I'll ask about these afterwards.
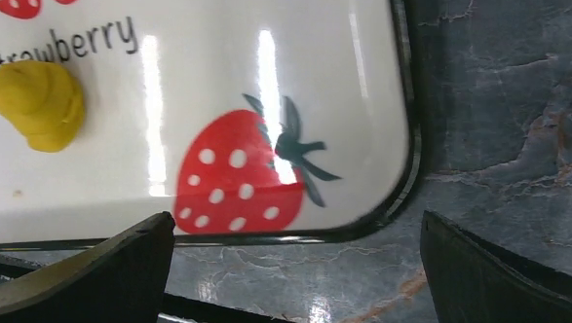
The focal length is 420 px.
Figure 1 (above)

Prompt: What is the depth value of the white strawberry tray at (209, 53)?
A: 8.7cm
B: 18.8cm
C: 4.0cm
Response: B

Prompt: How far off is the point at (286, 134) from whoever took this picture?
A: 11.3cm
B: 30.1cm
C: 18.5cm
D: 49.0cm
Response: C

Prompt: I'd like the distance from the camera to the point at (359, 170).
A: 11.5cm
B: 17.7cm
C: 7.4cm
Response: B

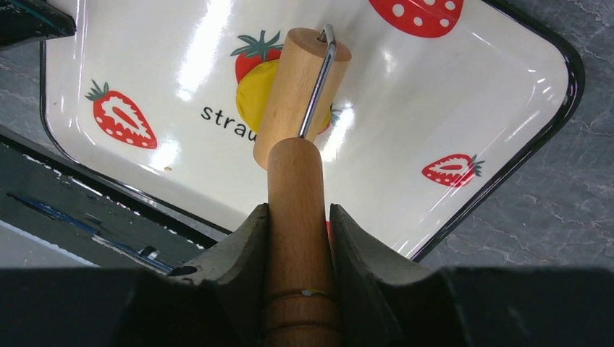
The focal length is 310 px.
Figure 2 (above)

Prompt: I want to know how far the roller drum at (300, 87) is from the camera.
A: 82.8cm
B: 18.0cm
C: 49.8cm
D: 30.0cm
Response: B

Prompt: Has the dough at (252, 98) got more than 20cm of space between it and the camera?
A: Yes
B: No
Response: A

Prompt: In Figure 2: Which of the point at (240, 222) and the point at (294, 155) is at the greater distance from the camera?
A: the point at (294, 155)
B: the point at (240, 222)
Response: B

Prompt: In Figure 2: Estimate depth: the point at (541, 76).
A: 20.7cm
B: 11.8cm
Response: A

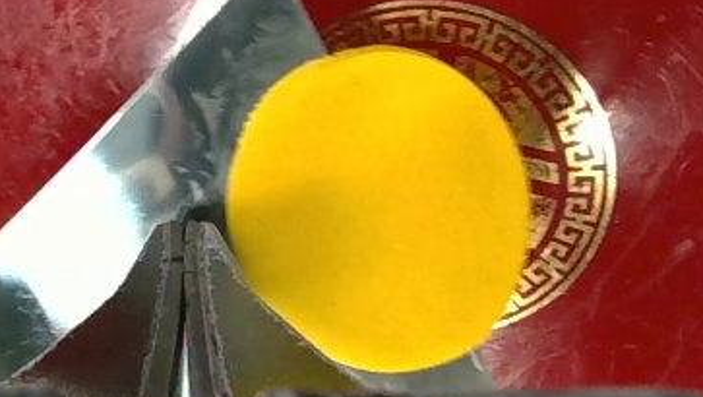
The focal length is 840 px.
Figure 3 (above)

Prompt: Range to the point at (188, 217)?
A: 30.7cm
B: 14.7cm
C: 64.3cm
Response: B

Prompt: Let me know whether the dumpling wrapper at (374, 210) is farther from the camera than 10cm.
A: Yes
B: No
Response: A

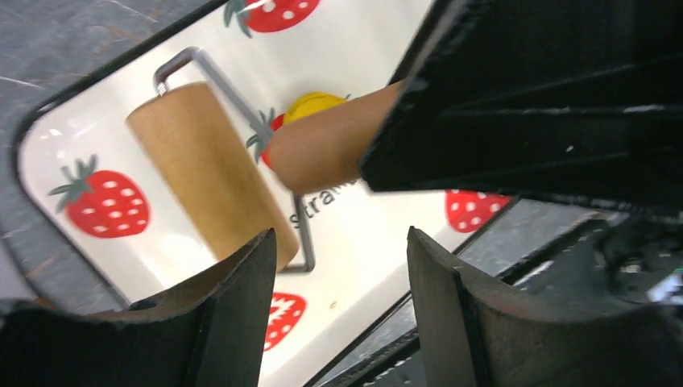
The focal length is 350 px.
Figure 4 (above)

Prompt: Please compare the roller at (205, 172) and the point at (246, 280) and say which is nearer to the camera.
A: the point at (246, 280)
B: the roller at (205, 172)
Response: A

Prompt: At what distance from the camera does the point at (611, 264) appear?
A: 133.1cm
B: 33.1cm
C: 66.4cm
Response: B

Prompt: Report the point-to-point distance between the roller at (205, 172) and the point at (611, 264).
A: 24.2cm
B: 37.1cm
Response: B

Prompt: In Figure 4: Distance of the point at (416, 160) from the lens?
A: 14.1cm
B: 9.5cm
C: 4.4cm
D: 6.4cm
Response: B

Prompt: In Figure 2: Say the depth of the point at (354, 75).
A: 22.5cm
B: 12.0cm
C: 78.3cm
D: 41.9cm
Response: A

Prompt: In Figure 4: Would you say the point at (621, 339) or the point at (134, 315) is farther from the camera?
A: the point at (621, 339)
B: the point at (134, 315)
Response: B

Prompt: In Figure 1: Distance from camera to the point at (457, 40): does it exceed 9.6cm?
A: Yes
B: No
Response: A

